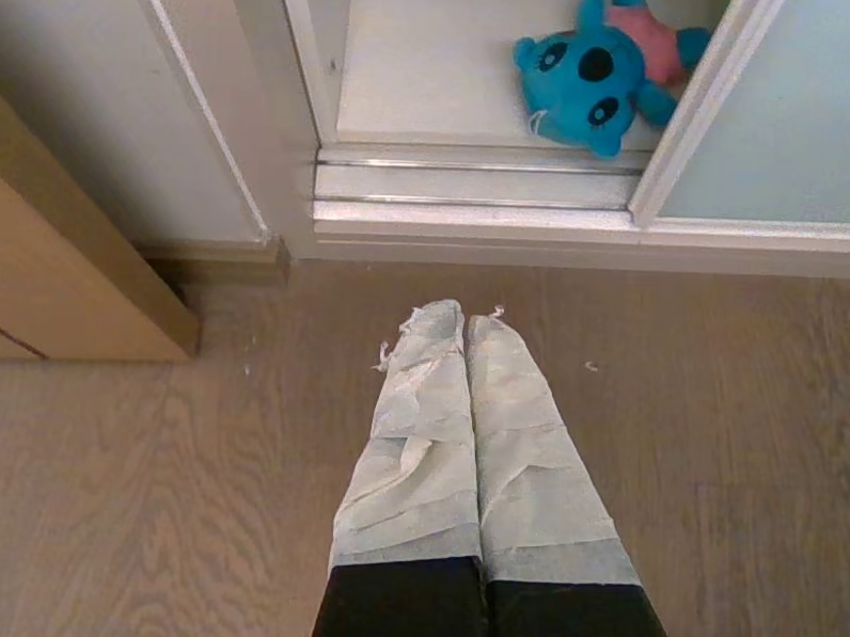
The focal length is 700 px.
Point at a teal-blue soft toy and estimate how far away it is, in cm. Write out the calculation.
Position in the image: (597, 69)
Opposite edges: (531, 127), (666, 26)
Apparent span = √((666 − 531)² + (127 − 26)²) = 169 px
Actual span ≈ 16.7 cm
Depth = focal length × actual span / apparent span = 700 × 16.7 / 169 = 69.2 cm
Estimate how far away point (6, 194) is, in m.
0.41
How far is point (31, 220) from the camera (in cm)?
44.0
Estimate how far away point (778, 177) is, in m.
0.61
